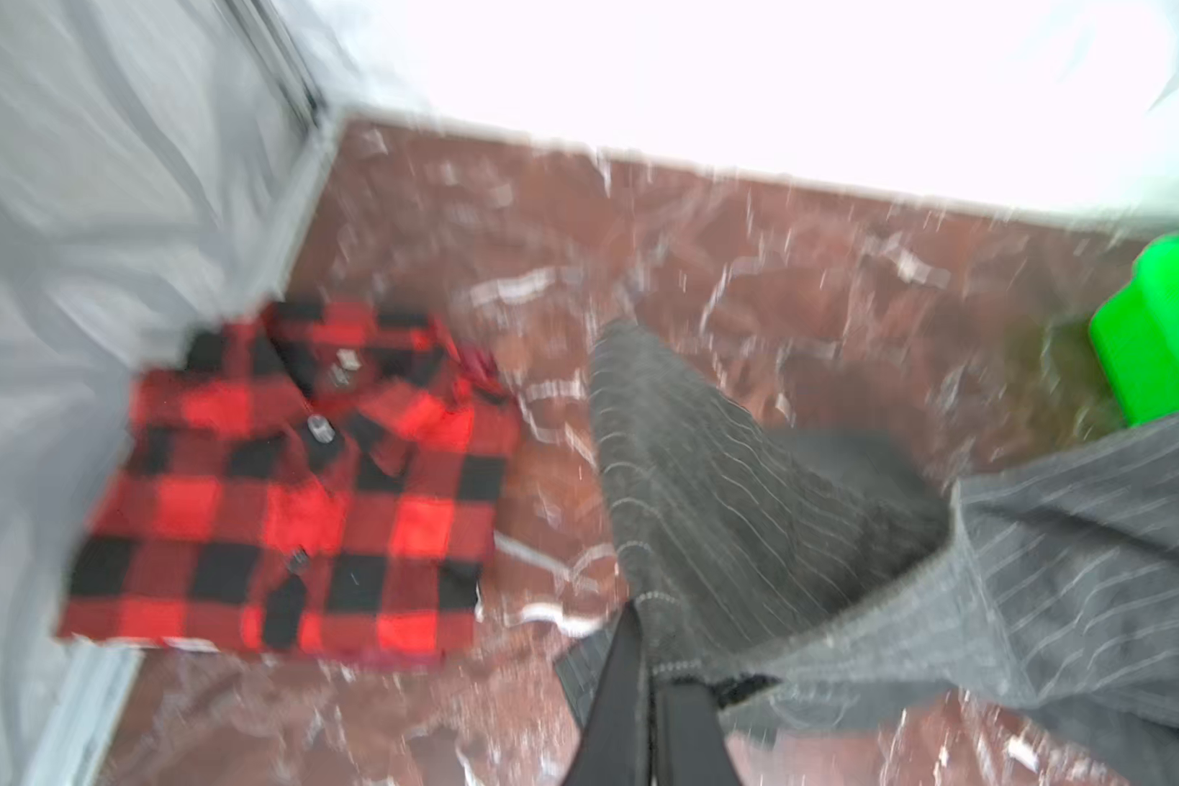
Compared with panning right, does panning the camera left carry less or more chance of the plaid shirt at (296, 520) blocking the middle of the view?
more
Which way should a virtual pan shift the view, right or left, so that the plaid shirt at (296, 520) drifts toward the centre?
left
